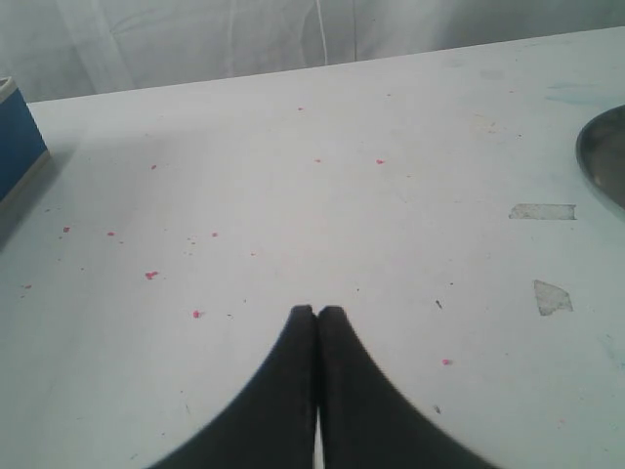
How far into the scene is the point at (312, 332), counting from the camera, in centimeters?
10.0 centimeters.
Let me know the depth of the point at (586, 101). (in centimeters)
53.2 centimeters.
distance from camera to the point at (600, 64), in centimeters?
61.0 centimeters.
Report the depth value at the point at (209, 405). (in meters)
0.275 meters.
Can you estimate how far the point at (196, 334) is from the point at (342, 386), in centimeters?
25.4 centimeters.
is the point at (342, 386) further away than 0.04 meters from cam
Yes.
